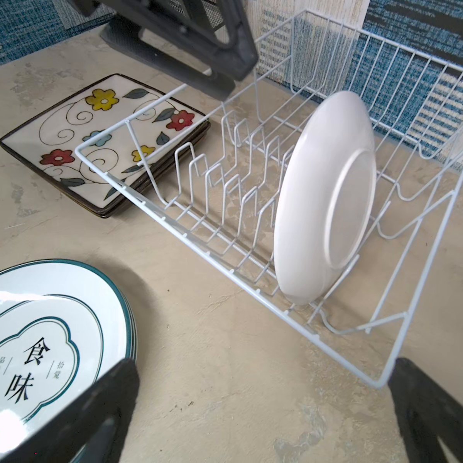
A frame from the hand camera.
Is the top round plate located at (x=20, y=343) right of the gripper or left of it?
left
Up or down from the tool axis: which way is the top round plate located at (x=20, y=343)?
down
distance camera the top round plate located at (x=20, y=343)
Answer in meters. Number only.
0.266
